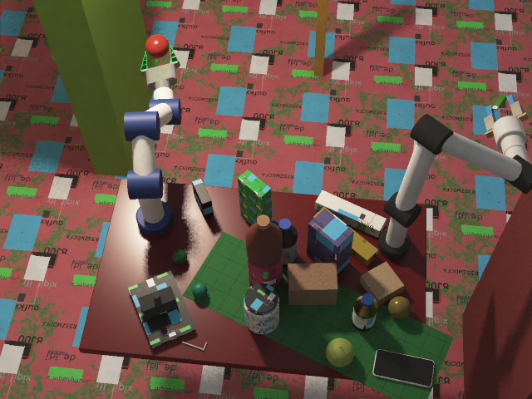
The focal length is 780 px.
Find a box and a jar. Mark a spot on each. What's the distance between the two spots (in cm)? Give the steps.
Box: pixel (312, 283), depth ≈ 193.9 cm
Jar: pixel (262, 308), depth ≈ 186.4 cm
Offset across the image ≈ 13.3 cm
Depth offset = 193.9 - 186.4 = 7.5 cm
Straight-line distance = sqrt(offset across the image^2 + depth offset^2) = sqrt(13.3^2 + 7.5^2) = 15.3 cm
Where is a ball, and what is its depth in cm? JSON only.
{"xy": [199, 290], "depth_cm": 199.2}
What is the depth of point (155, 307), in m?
1.941
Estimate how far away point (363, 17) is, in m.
3.535
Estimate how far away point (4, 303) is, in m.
2.822
